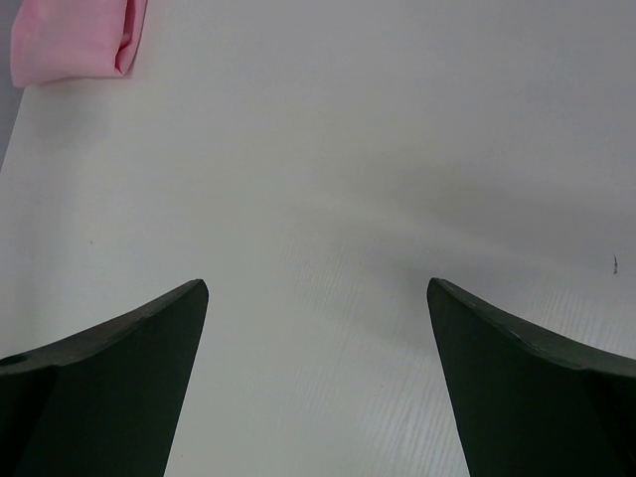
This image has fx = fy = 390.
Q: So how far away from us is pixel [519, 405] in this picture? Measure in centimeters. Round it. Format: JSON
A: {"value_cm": 8}
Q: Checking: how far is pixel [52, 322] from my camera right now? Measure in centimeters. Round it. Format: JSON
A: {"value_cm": 52}
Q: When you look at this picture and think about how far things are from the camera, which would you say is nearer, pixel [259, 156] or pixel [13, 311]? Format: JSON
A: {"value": "pixel [259, 156]"}
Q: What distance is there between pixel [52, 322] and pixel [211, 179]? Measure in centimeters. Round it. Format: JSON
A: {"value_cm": 31}
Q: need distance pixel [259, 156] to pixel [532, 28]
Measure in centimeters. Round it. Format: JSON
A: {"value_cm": 27}
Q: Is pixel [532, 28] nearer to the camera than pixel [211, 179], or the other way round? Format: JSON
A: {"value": "pixel [532, 28]"}
